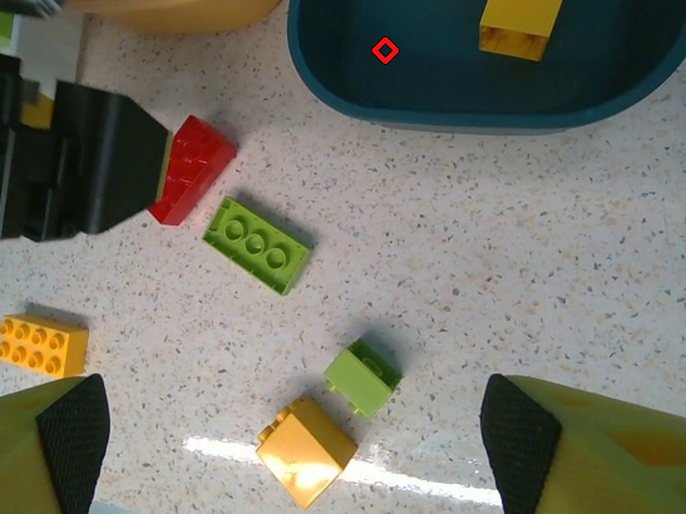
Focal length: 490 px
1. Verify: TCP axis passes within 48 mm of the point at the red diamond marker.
no
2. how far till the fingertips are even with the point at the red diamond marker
226 mm
